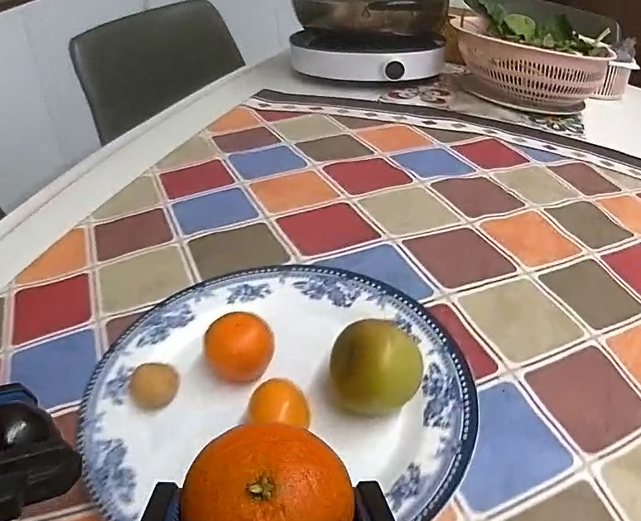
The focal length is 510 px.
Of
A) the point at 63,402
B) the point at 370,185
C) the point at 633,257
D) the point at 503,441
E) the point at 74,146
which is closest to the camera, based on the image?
the point at 503,441

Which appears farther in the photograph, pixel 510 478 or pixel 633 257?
pixel 633 257

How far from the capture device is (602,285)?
35.3 cm

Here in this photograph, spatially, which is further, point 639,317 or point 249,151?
point 249,151

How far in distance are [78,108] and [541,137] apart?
1019mm

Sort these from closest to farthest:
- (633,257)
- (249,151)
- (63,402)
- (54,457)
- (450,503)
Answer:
1. (54,457)
2. (450,503)
3. (63,402)
4. (633,257)
5. (249,151)

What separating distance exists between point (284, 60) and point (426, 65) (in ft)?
0.992

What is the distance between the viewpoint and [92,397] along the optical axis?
0.861ft

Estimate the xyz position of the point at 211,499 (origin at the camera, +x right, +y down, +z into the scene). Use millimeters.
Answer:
(-22, 49, 95)

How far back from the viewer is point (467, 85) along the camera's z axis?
0.727m

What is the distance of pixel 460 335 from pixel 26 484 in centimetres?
26.3

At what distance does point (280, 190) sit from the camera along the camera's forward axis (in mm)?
475

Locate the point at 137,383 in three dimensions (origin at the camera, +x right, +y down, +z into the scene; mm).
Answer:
(-100, 66, 261)

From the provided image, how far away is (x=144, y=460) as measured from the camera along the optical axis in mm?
235

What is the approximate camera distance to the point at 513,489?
223 mm

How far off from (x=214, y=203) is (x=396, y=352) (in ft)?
0.901

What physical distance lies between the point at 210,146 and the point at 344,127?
0.519 ft

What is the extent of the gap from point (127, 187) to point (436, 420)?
398 millimetres

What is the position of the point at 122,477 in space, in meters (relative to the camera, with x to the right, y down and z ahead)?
(-0.098, 0.105, 0.223)

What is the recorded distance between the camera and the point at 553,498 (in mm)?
217

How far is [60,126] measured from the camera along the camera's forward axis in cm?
107.3

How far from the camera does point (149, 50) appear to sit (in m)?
0.853

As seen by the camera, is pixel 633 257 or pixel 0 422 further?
pixel 633 257
